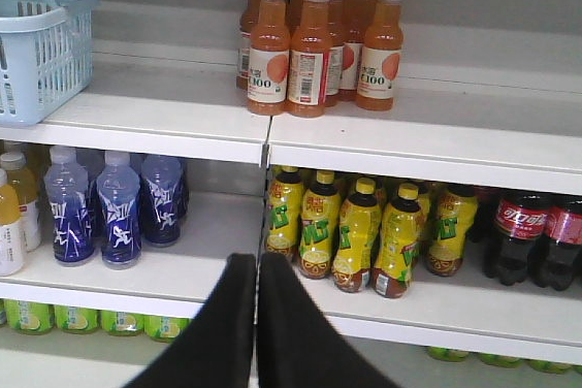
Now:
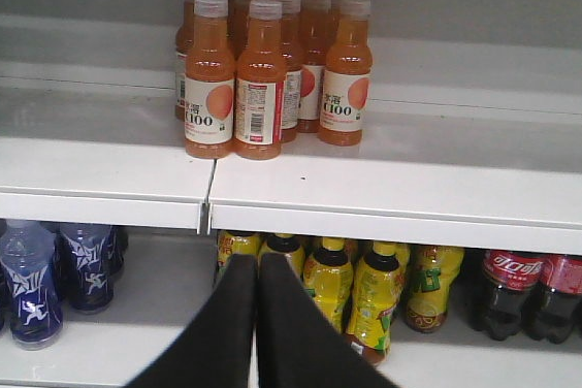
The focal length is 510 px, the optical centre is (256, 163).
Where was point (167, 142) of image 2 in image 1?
[232, 103]
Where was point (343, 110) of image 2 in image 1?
[377, 80]
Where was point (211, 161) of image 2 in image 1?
[267, 117]
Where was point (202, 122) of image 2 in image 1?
[263, 84]
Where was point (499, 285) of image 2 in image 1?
[509, 235]
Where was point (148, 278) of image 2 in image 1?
[206, 224]
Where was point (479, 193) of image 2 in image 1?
[488, 146]
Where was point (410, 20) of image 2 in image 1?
[438, 8]
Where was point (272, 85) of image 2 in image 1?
[320, 55]
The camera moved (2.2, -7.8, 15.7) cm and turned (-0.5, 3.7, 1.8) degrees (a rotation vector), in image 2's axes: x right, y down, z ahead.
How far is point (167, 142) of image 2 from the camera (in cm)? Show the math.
In image 1: (232, 103)
Lens distortion: small
Corrected for the turn = (232, 103) rotated by (0.5, -3.7, -1.8) degrees = (197, 99)
Shift in y = 99 - 142 = -43 px
Pixels from centre = 99 - 163 = -64 px
Depth = (focal length * move down - pixels from centre * move ahead) / shift = (510 * (-7.8) - (-64) * 15.7) / (-43) = (-3978 - (-1004.8)) / (-43) = -2973.2 / (-43) = 69.1 cm
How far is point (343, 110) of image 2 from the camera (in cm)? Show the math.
In image 1: (377, 80)
Lens distortion: small
Corrected for the turn = (377, 80) rotated by (0.5, -3.7, -1.8) degrees = (340, 73)
Shift in y = 73 - 110 = -37 px
Pixels from centre = 73 - 163 = -90 px
Depth = (focal length * move down - pixels from centre * move ahead) / shift = (510 * (-7.8) - (-90) * 15.7) / (-37) = (-3978 - (-1413)) / (-37) = -2565 / (-37) = 69.3 cm
